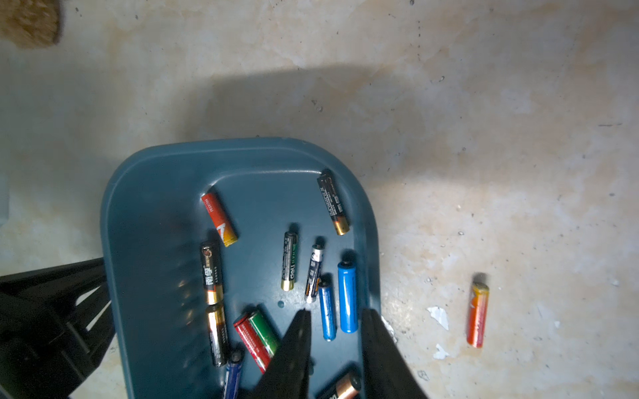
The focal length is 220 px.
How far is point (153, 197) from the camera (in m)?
0.148
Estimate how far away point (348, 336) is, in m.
0.184
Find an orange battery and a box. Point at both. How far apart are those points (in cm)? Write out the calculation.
Orange battery: at (478, 314), depth: about 15.7 cm
Box: at (145, 193), depth: about 14.1 cm
Offset in the image plane: about 23.5 cm
Depth offset = 15.7 - 14.1 = 1.6 cm
Straight-line distance = sqrt(offset in the image plane^2 + depth offset^2) = sqrt(23.5^2 + 1.6^2) = 23.6 cm
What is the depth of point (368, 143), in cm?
16.5
